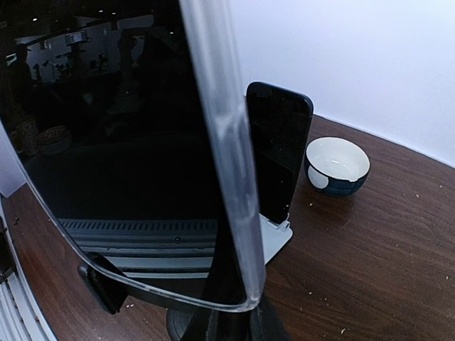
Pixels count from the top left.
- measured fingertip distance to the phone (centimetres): 16
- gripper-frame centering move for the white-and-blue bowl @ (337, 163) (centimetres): 19 to the right / 7 down
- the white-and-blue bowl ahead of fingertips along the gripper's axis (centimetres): 32
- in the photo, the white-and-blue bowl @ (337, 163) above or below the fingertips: above
